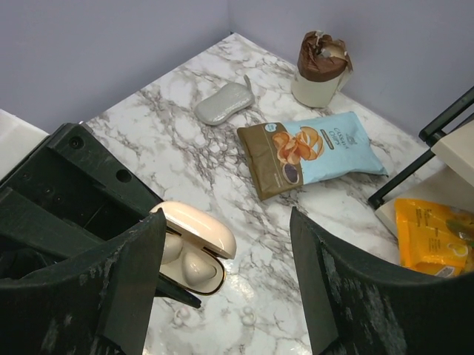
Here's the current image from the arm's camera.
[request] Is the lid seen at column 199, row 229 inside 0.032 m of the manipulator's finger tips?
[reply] yes
